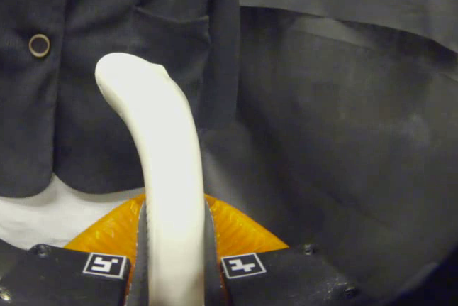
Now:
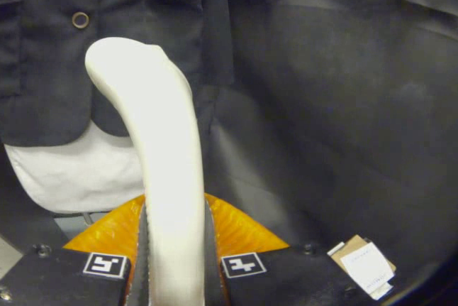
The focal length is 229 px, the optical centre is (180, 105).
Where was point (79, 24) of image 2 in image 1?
[38, 51]
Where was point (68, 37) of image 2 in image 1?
[22, 68]
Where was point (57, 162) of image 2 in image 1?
[17, 211]
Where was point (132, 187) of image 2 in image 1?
hidden
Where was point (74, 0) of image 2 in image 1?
[33, 15]
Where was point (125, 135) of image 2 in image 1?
[95, 192]
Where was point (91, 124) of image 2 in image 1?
[53, 178]
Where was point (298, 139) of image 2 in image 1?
[292, 180]
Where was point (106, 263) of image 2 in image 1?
on the gripper
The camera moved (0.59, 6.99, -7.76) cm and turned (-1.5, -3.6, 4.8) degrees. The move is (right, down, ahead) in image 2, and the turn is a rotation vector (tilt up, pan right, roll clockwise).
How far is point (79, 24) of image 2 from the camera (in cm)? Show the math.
In image 1: (38, 51)
Lens distortion: too large to triangulate
Estimated depth ≈ 26.1 cm
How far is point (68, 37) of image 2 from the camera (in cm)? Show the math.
In image 1: (22, 68)
Lens distortion: too large to triangulate
Estimated depth ≈ 26.0 cm
